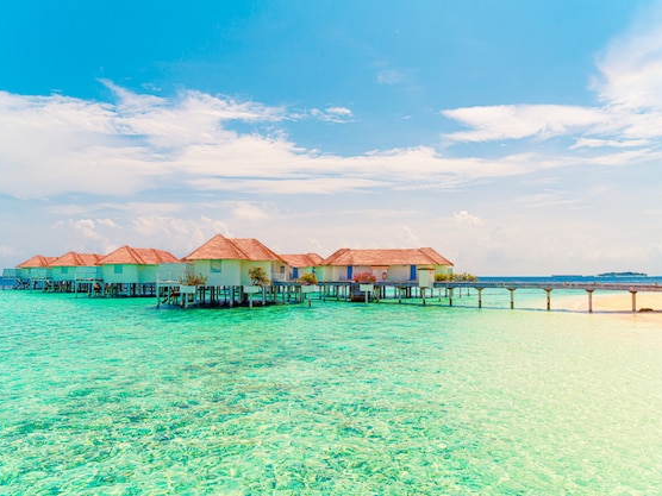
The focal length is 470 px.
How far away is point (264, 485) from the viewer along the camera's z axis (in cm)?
630

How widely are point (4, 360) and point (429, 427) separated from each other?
44.9 feet

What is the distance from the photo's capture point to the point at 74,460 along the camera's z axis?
7.12 meters

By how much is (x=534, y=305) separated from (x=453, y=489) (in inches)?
1564

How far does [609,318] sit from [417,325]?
11889mm

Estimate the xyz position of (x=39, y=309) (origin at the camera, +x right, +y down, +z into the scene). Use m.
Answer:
(-20.52, 4.39, 33.89)

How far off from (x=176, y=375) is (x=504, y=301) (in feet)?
141

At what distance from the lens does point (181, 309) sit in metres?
33.0

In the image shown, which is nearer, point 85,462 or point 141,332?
point 85,462

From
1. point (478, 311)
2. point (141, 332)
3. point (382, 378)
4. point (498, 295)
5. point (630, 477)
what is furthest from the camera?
point (498, 295)

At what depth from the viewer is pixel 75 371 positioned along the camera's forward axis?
521 inches

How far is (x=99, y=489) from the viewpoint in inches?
245

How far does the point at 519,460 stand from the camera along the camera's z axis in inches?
273

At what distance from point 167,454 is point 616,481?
21.1 ft

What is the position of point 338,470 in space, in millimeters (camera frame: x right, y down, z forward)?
(113, 3175, 6704)

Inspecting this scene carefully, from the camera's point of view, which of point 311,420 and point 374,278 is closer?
point 311,420

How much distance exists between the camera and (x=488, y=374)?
12.4 meters

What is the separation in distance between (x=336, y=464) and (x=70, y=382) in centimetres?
832

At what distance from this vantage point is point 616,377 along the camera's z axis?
11.8 metres

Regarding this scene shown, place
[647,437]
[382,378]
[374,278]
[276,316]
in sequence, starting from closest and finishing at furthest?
[647,437]
[382,378]
[276,316]
[374,278]

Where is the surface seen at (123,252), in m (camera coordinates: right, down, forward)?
(-19.09, 0.47, 43.95)

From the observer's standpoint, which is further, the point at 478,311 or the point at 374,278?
the point at 374,278

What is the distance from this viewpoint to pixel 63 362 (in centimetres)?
1462
